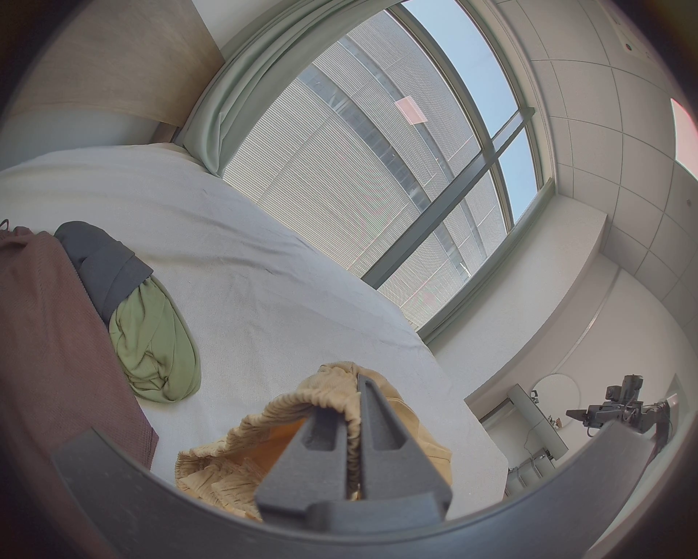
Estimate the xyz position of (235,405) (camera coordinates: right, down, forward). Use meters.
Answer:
(-0.140, 0.156, 0.184)

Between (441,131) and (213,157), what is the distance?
149.5cm

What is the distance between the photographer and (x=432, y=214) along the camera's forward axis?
4.508 ft

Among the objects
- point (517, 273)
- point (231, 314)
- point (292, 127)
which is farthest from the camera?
point (517, 273)

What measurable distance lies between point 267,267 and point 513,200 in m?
2.473

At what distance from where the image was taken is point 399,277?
156.7 centimetres

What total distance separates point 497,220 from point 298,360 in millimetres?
2275

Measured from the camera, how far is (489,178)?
4.455 feet

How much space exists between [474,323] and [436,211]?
124.2cm

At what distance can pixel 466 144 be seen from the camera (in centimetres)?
120.2

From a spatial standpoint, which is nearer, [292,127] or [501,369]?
[292,127]

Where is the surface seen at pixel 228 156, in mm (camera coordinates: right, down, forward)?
(-604, -617, 737)

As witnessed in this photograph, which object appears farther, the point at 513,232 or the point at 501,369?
the point at 513,232

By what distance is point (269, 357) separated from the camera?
0.938 ft

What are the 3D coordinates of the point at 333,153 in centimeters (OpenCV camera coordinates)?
(-8.9, -74.7, 98.7)

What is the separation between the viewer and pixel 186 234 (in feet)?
1.050

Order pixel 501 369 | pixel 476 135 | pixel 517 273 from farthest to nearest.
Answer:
1. pixel 517 273
2. pixel 501 369
3. pixel 476 135

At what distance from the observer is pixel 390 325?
1.007 meters

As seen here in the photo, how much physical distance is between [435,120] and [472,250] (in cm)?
125.4

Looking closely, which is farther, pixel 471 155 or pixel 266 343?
pixel 471 155

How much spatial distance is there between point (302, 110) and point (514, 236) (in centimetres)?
228.6

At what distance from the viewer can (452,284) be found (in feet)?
6.041

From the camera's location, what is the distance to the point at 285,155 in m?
0.905
